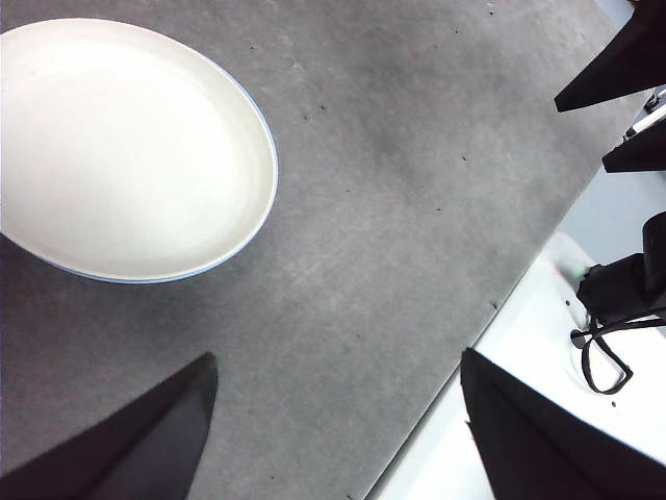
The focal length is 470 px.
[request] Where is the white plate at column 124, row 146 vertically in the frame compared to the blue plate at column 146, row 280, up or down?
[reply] up
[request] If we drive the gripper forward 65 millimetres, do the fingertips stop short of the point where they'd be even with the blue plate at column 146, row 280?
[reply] yes
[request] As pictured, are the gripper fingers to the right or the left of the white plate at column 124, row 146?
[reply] right
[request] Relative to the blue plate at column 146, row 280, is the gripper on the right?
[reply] yes
